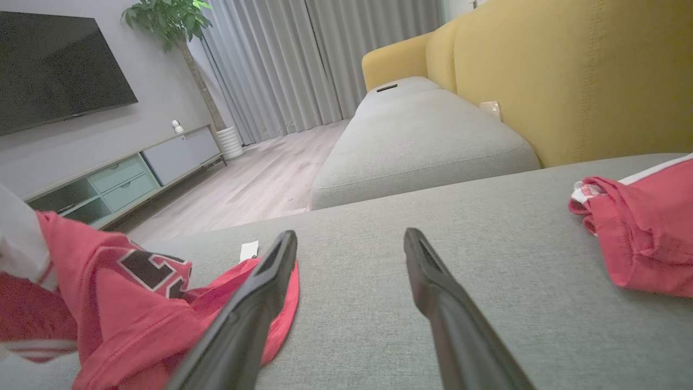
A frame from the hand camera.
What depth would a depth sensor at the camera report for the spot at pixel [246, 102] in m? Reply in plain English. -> Relative to the camera, the spot at pixel [246, 102] sits at a depth of 3.75 meters.
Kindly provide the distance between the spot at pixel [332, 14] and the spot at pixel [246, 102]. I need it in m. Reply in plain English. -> Measured point to point, the spot at pixel [332, 14] and the spot at pixel [246, 102] are 1.61 meters apart.
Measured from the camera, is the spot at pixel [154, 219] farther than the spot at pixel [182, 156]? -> no
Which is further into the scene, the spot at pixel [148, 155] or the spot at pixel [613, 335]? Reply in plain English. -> Out of the spot at pixel [148, 155] and the spot at pixel [613, 335], the one further from the camera is the spot at pixel [148, 155].
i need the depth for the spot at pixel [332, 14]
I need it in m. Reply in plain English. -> The z-distance from the camera to the spot at pixel [332, 14] is 3.10 meters.
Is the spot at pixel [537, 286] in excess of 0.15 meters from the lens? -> yes
